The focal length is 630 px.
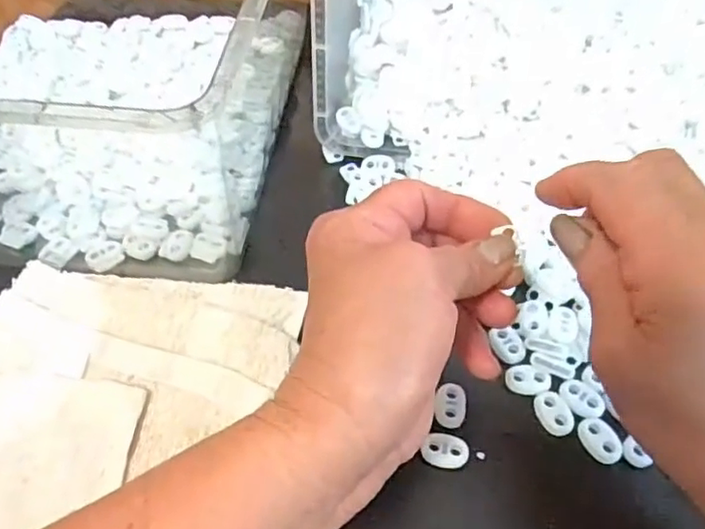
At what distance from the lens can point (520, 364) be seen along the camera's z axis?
0.326 metres

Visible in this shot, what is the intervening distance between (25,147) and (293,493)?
0.334m

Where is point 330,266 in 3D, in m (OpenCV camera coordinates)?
(-0.008, 0.001, 0.229)

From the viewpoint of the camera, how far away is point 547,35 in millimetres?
399

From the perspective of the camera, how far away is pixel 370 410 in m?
0.204

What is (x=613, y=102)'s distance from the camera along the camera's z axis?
38.8 cm

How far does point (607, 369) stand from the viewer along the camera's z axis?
21.3 cm

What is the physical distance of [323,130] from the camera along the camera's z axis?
415 millimetres

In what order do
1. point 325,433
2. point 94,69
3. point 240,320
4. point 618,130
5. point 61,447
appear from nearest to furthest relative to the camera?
1. point 325,433
2. point 61,447
3. point 240,320
4. point 618,130
5. point 94,69

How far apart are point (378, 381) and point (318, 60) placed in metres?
0.243

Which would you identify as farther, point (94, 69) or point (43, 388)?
point (94, 69)

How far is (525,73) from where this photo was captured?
0.396 metres

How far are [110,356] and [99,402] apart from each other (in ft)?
0.089

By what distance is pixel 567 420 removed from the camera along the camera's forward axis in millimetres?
306

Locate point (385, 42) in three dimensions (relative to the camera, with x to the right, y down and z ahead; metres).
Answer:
(0.022, -0.148, 0.418)

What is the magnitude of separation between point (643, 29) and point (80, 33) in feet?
1.388

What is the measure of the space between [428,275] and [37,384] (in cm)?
21.3

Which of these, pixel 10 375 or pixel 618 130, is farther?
pixel 618 130

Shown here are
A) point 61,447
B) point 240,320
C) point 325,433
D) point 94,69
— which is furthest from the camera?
point 94,69

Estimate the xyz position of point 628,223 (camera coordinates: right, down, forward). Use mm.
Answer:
(92, -14, 212)

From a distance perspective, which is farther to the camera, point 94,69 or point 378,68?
point 94,69

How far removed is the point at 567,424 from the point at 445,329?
12.3 cm

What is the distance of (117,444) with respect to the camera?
28.9 centimetres
